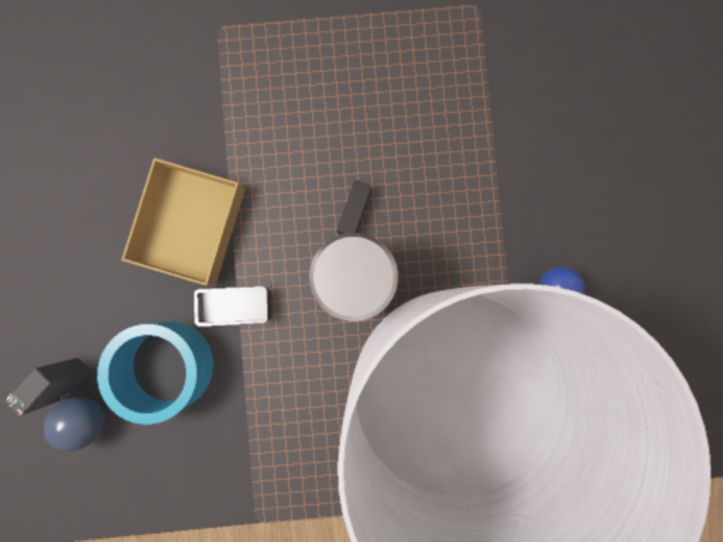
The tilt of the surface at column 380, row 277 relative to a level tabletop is 0 deg.
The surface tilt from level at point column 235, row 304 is 0 deg.
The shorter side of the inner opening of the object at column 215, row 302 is 3.2 centimetres.
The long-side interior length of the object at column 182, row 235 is 10.5 centimetres.
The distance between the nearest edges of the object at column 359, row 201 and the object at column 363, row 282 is 0.6 centimetres.
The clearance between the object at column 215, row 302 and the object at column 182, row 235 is 0.5 centimetres.
